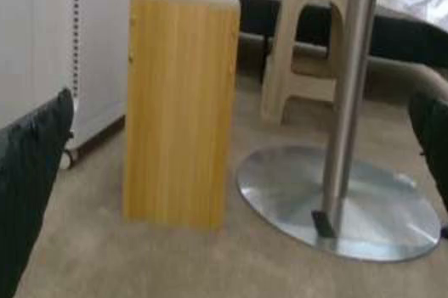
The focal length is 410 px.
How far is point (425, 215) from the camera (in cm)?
110.8
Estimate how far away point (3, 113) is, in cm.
113.7
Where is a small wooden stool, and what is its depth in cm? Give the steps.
Position in the image: (184, 17)
Opposite edges: (128, 96), (231, 104)
Span in the image = sqrt((231 - 128)**2 + (104 - 96)**2) = 103 px
Actual span ~ 22.8 cm
Depth = focal length * actual span / span in the image = 410 * 22.8 / 103 = 90.8 cm
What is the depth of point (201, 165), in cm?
93.7
